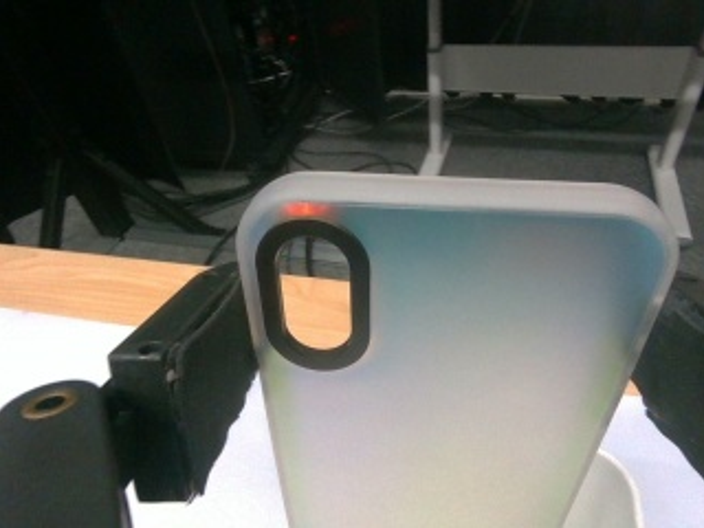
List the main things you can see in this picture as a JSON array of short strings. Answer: ["frosted phone case", "black gripper fingers", "wooden table edge", "white surface", "white rounded object partly hidden behind the case", "grey metal frame", "cables on the floor"]
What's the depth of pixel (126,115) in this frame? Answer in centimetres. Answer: 136.8 centimeters
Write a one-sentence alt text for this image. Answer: A frosted, see-through phone case with a dark-rimmed camera hole is held up between two black gripper fingers above a table.
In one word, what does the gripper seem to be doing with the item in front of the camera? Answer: Holding
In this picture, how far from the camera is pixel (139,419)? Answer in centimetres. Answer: 7.0 centimeters
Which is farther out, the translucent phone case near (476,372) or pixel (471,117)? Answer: Pixel (471,117)
